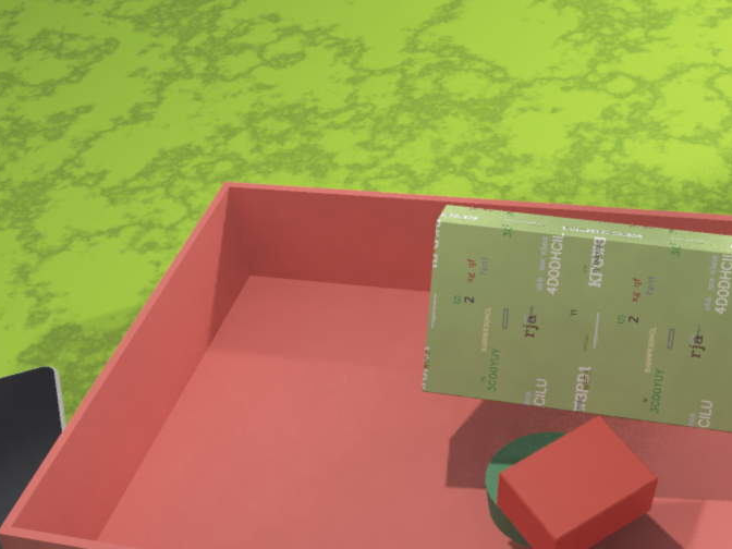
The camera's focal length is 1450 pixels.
**Question:** How far does the camera sit from the box at pixel (576,489) (cm)? Digits only.
**Answer:** 70.3

**Question:** does the point at (395,291) sit closer to the lens than the point at (703,517) does
(yes/no)
**Answer:** No.

**Question:** What depth would a depth sensor at the camera report for the point at (607,45) (cm)? Digits only.
**Answer:** 113.2

**Question:** How far does the point at (65,402) lie from the point of view of this shot (cm)? Digits only.
**Answer:** 88.5

**Question:** How much distance separates the camera from the point at (156,390) (cm)? Digits only.
**Answer:** 83.9

**Question:** depth from camera for the point at (528,409)
(Unit: cm) Digits only.
**Answer:** 82.1

